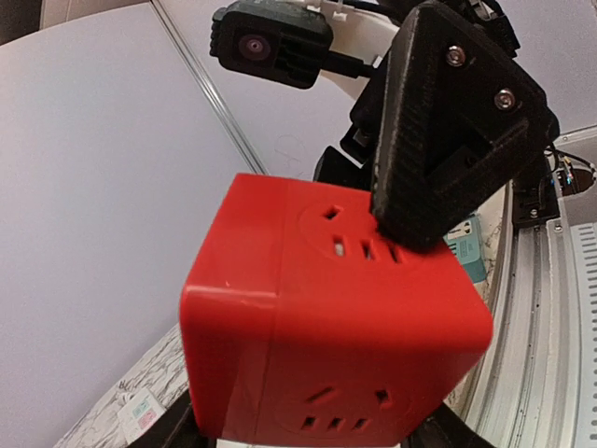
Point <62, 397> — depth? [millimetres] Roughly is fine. About 521 millimetres.
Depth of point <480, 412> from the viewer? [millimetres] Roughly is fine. About 194 millimetres.
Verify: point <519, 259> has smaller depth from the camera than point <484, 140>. No.
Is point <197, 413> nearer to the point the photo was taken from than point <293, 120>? Yes.
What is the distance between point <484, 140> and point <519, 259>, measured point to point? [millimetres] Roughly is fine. About 309 millimetres.
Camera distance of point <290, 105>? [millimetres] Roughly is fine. About 828 millimetres.
